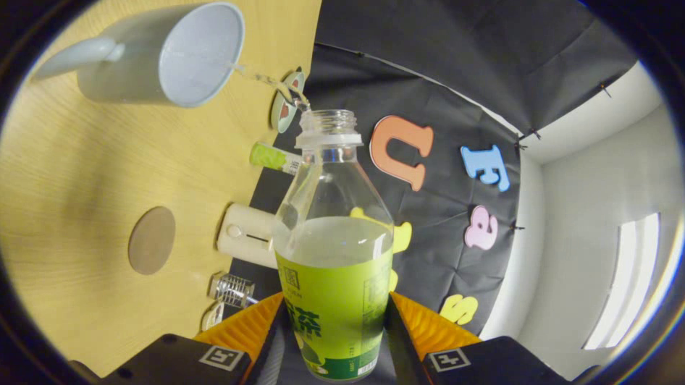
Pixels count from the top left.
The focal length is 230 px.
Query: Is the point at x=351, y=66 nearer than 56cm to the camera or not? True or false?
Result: False
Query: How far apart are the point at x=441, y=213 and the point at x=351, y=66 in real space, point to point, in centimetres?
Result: 87.0cm
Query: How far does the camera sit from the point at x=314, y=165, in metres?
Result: 0.105m
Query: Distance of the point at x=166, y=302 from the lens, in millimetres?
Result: 316mm
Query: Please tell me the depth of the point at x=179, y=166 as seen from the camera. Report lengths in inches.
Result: 12.0in
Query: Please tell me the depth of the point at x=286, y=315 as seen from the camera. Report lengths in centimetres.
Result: 11.1cm
